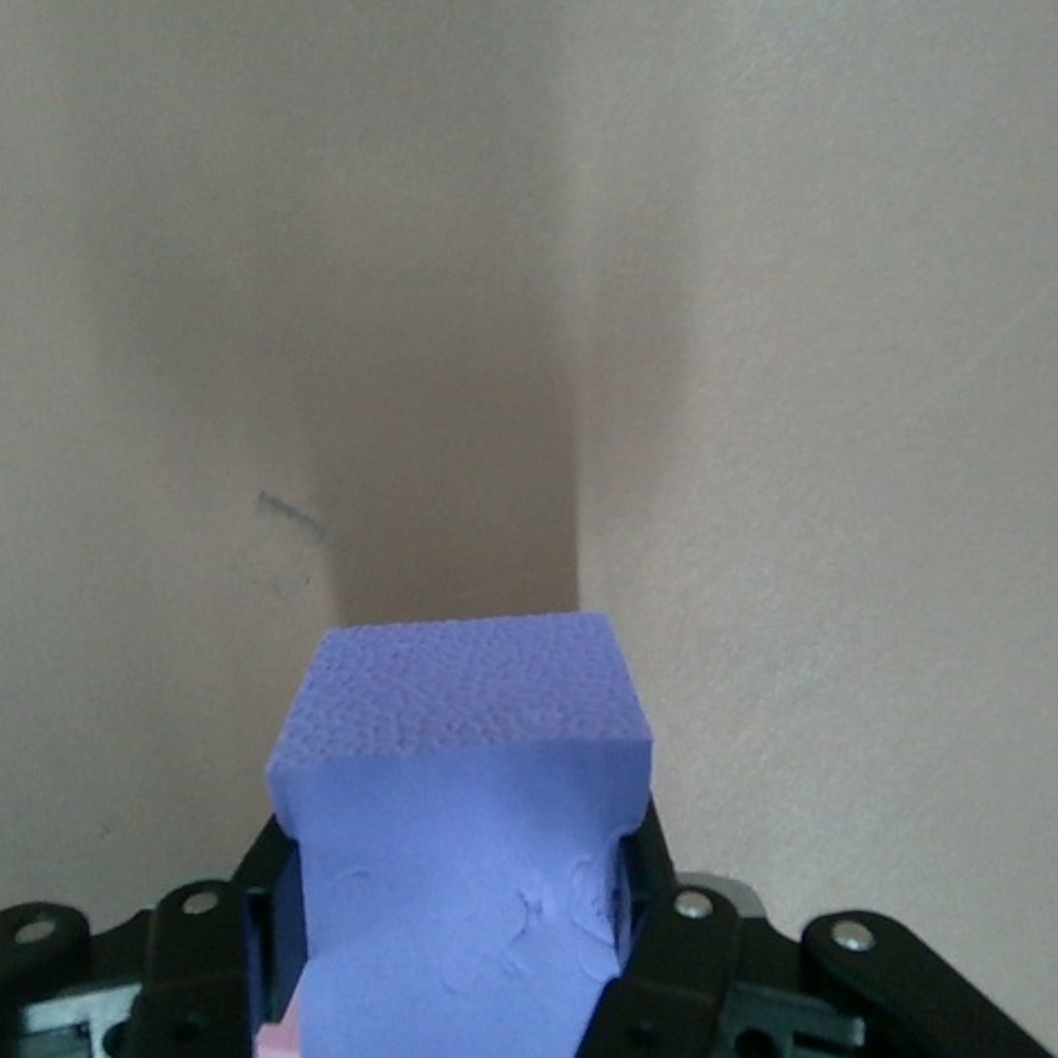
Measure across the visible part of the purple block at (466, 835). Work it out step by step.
Physical span ≈ 5.1 cm
Edges: (295, 835), (620, 835)
Span in pixels = 620 - 295 = 325 px
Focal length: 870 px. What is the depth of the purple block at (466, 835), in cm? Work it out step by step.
Depth = focal length · physical span / span in pixels = 870 · 5.1 / 325 = 13.7 cm
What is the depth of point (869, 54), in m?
0.187
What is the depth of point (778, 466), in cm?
21.2
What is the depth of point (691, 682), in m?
0.229
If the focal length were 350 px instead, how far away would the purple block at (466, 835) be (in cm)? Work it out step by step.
Depth = focal length · physical span / span in pixels = 350 · 5.1 / 325 = 5.5 cm
